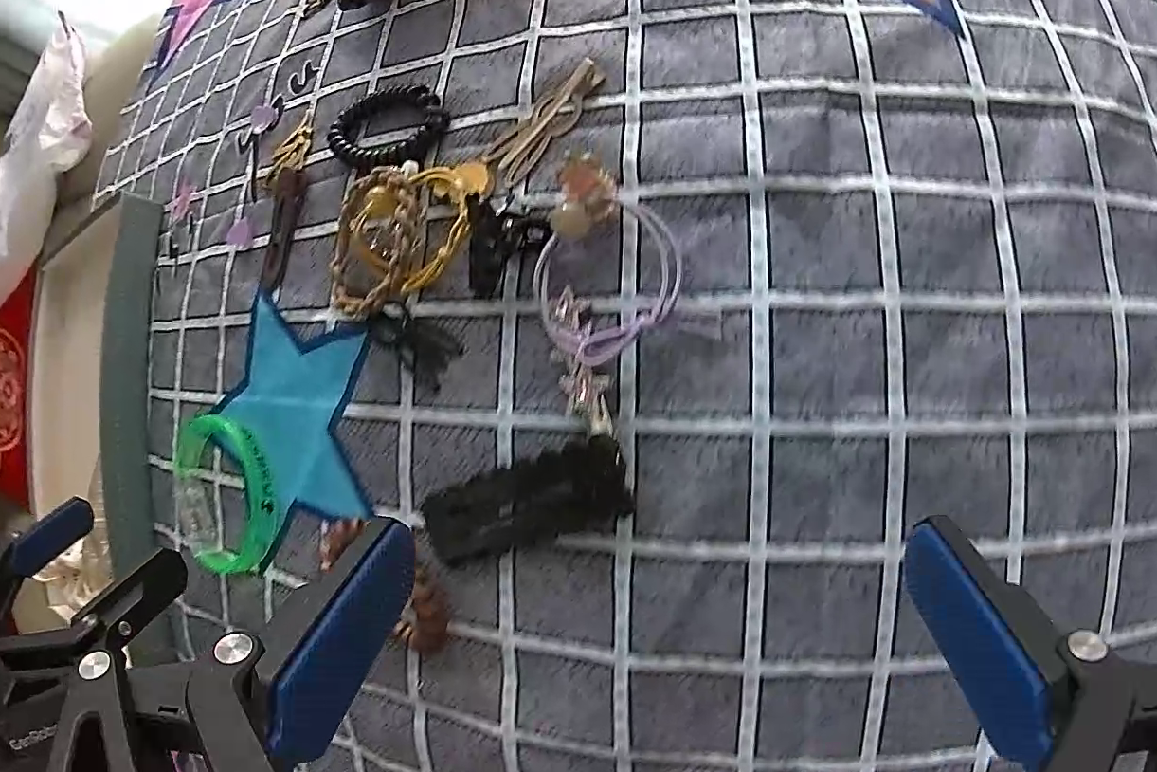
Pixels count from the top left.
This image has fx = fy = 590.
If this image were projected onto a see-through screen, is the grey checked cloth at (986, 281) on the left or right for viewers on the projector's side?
right
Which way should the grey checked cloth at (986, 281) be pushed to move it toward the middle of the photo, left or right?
left
